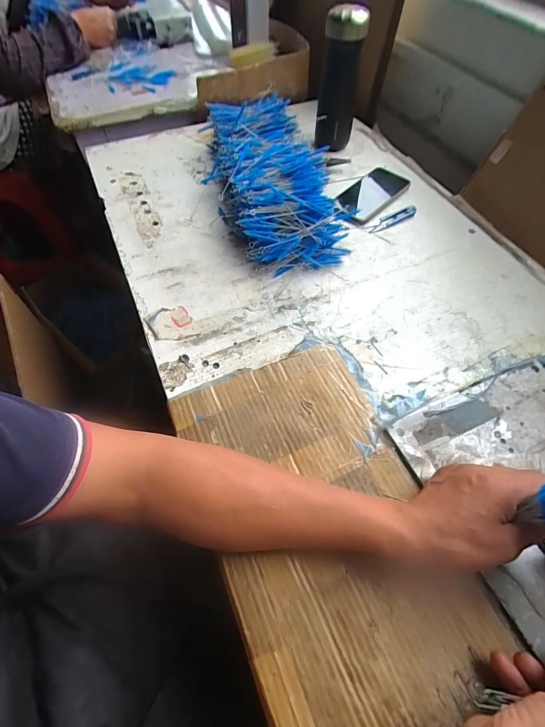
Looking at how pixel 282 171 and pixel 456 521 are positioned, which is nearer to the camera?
pixel 456 521

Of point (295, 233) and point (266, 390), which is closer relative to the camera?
point (266, 390)

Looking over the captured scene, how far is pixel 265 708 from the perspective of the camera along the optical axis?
10.37 inches

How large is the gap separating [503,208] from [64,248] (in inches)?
52.21

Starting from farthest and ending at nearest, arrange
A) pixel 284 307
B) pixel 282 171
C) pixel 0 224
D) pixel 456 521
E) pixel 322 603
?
pixel 0 224, pixel 282 171, pixel 284 307, pixel 322 603, pixel 456 521

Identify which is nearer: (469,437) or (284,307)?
(469,437)

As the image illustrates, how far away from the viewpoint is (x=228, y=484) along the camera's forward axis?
291mm

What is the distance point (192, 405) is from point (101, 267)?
3.327 feet

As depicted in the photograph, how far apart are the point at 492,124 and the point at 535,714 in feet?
3.301

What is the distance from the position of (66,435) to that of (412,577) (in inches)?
12.50

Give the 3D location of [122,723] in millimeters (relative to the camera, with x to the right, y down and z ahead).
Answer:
(-139, 332, 306)

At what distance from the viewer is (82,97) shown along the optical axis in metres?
0.806

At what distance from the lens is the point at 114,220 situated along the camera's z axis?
588 millimetres

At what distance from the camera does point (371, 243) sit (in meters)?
0.566

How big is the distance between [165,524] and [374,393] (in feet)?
0.884

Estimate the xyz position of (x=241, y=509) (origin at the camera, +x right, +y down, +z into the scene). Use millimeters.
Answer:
(-26, 125, 287)

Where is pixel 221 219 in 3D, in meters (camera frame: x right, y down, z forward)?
(-0.089, -0.248, 0.582)

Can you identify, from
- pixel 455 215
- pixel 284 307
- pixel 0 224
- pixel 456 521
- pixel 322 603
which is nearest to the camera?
pixel 456 521

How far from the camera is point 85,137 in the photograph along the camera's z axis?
0.765 metres

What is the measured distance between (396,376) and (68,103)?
95.4cm

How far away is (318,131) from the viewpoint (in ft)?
2.201

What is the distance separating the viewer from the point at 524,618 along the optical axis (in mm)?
288

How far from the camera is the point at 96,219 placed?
111.7 centimetres
